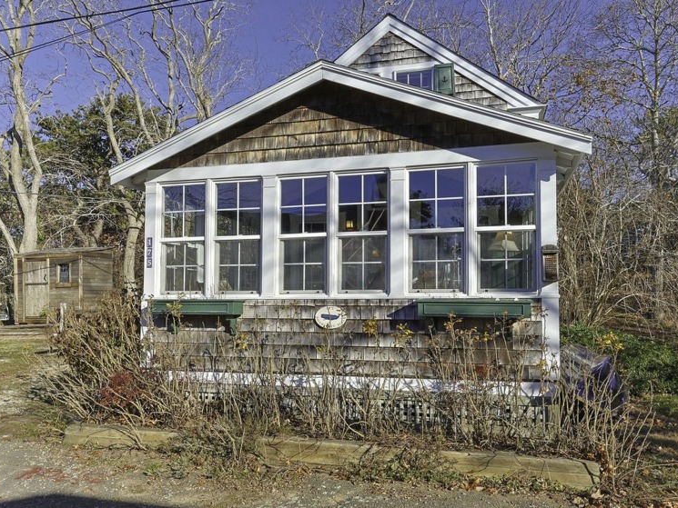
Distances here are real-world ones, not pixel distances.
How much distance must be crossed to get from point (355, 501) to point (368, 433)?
3.19 ft

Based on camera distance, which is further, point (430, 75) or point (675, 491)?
point (430, 75)

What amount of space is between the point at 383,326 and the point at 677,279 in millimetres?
8500

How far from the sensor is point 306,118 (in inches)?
281

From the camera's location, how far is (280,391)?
6257 millimetres

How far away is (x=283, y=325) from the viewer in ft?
22.6

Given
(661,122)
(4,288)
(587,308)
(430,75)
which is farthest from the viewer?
(4,288)

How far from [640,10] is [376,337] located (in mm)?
17730

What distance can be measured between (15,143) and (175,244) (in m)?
18.6

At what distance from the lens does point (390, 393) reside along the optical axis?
606 centimetres

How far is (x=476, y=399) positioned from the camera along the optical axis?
18.0ft

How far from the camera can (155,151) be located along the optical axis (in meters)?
7.40

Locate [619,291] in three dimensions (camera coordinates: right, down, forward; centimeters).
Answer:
(640, 85, 1225)

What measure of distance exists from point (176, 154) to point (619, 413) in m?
6.58

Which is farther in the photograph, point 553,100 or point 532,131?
point 553,100

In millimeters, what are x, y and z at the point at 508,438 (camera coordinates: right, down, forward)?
(1684, 1837, 5348)

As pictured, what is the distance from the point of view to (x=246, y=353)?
6.92 metres

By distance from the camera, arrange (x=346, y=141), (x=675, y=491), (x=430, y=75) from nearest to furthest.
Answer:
(x=675, y=491) < (x=346, y=141) < (x=430, y=75)

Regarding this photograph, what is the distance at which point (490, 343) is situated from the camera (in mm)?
6160

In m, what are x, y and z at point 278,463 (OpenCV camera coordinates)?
(-0.62, 2.12, 5.47)

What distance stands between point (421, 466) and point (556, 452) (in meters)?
1.29

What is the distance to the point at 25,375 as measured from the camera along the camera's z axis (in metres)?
10.4
